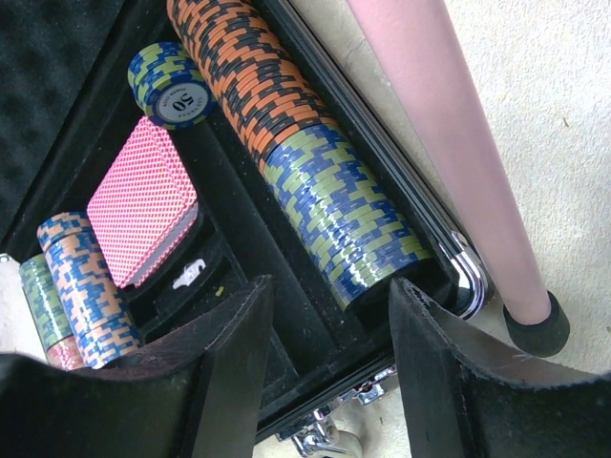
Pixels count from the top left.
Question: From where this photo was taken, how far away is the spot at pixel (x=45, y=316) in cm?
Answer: 29.4 cm

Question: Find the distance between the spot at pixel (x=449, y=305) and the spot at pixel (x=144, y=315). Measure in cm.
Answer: 20.5 cm

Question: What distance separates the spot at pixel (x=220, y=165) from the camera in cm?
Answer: 23.4 cm

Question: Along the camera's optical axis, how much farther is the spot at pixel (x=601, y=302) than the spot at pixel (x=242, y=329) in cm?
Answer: 3.8 cm

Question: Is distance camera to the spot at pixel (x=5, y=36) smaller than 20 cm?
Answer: No

